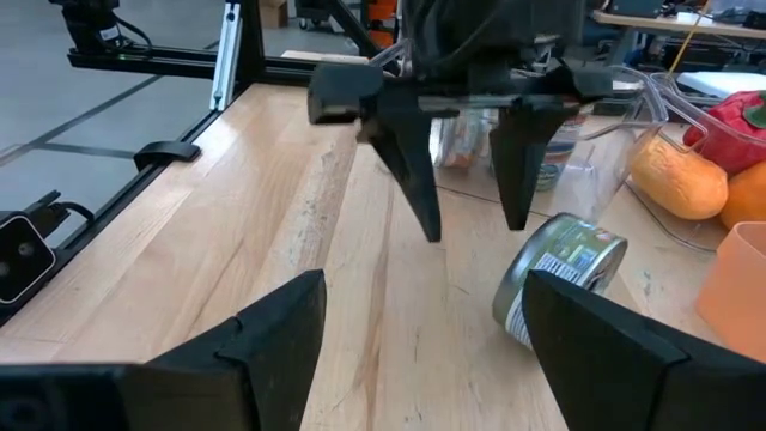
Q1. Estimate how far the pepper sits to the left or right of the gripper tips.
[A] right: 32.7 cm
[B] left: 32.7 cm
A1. A

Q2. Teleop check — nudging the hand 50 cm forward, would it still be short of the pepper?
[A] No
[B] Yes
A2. A

